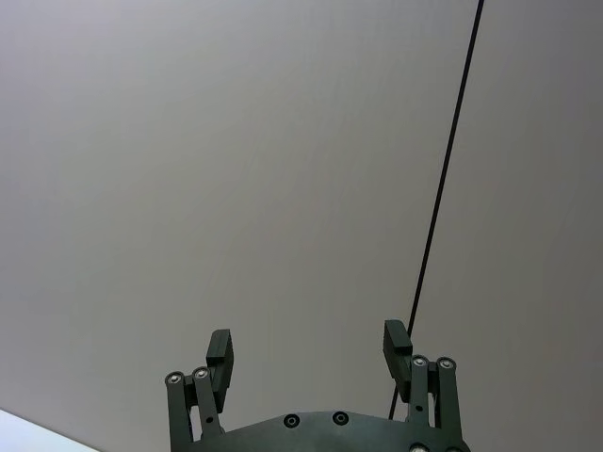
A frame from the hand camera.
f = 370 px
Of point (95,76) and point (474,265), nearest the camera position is point (474,265).
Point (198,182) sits 16.0 inches from the camera.
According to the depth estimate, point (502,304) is 12.9 inches from the camera.
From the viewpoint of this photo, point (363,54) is 13.3 inches away.
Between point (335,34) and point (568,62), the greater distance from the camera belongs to point (335,34).
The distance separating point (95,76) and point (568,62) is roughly 18.6 inches.
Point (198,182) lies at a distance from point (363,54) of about 8.4 inches.
